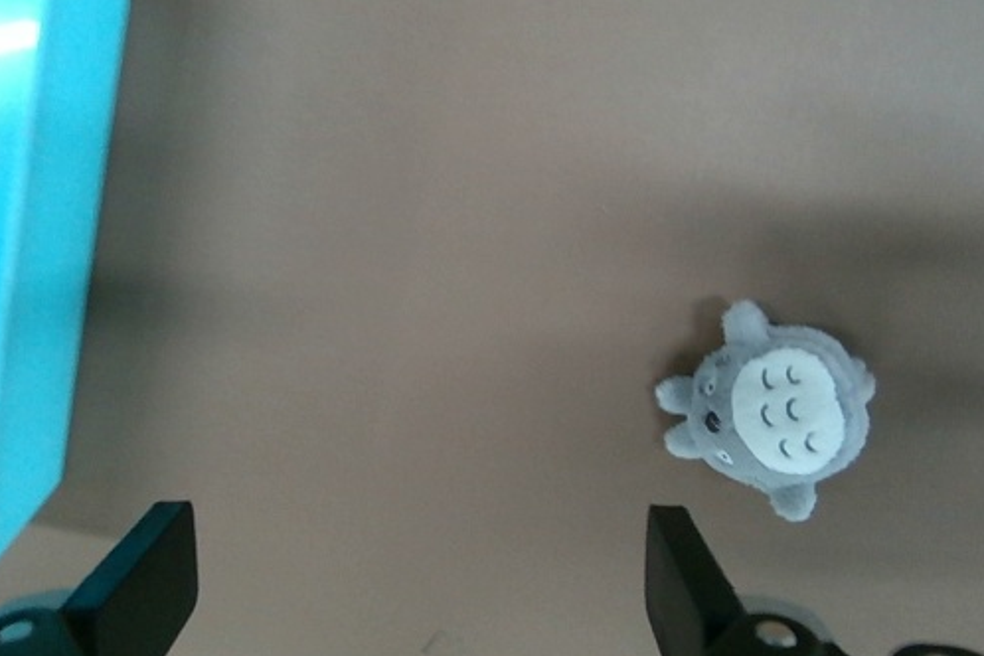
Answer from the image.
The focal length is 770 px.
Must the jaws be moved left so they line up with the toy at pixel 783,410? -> No.
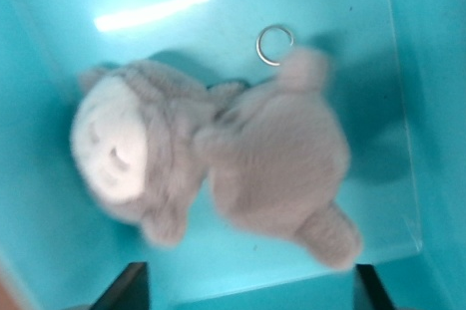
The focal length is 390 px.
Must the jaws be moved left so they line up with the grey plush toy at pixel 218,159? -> Yes.
